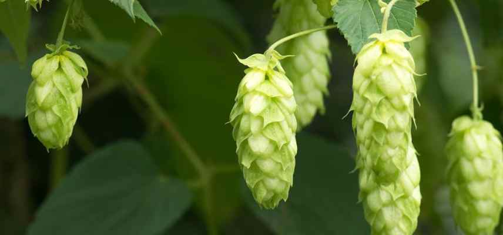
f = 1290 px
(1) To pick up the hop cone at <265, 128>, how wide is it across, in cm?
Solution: 2.0
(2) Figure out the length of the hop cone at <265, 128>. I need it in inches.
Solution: 1.9
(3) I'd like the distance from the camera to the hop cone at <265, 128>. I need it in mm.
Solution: 411
